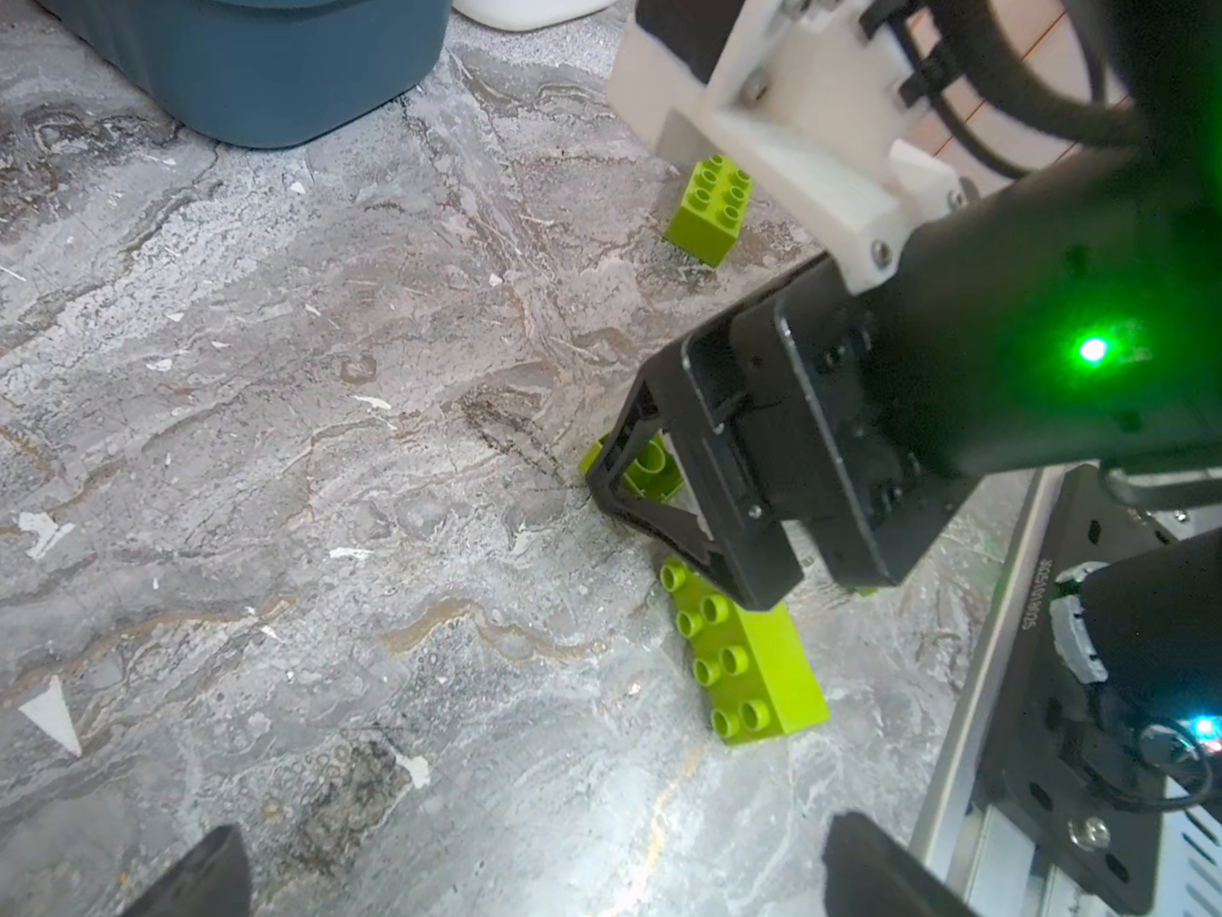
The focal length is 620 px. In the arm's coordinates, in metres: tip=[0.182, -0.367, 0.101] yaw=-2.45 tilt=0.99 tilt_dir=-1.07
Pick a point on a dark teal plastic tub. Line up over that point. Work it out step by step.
Dark teal plastic tub: pixel (265, 62)
Spot straight below the gripper: (440, 860)
Gap right in the picture ≈ -0.084 m
Gap up in the picture ≈ 0.229 m
Picture right, in the arm's axes = (cos(yaw), sin(yaw)) = (cos(-2.45), sin(-2.45)) = (-0.770, -0.638)
Picture up, in the arm's axes = (-sin(yaw), cos(yaw)) = (0.638, -0.770)
Move = gap right × picture right + gap up × picture up = -0.084 × (-0.770, -0.638) + 0.229 × (0.638, -0.770) = (0.211, -0.123) m
Target = tip + move = (0.182, -0.367) + (0.211, -0.123) = (0.393, -0.490) m
Length of the move = √(0.211² + (-0.123)²) = 0.244 m
Lined up to begin with (within 0.02 m)? 0.244 ≥ 0.02, so no
